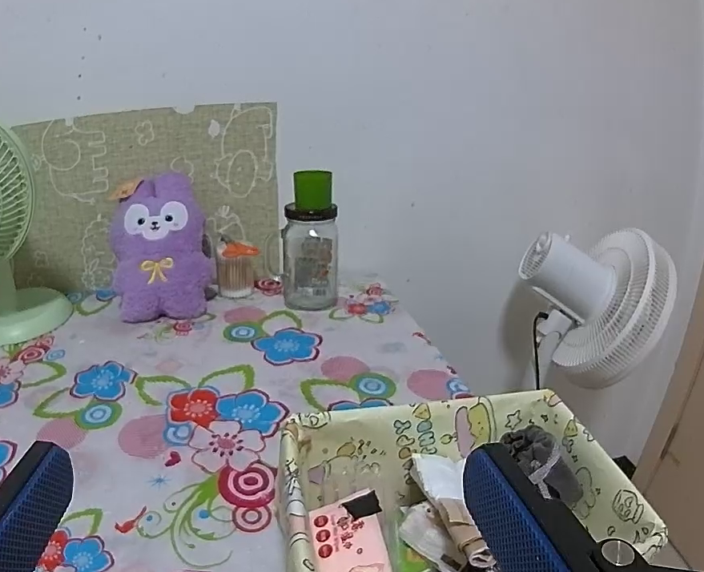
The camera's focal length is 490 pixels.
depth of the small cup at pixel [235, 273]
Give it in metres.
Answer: I'd estimate 0.719 metres.
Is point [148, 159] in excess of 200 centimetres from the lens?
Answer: no
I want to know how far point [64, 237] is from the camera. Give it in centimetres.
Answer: It's 70.3 centimetres away.
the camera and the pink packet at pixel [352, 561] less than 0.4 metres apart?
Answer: yes
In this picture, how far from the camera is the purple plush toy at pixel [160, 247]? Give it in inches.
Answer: About 25.1 inches.
